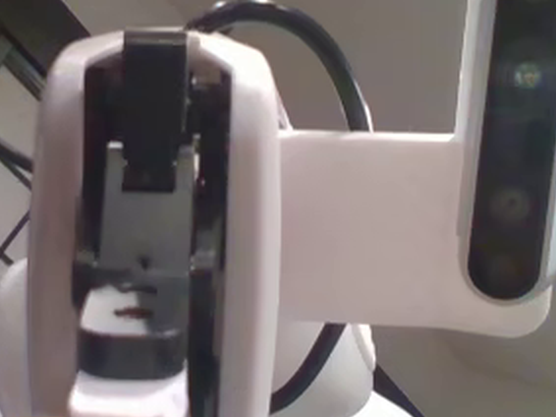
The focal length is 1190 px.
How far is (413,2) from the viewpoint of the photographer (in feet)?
7.550

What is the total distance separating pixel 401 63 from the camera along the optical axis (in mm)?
2475

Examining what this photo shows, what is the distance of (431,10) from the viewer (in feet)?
7.521

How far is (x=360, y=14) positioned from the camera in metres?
2.409
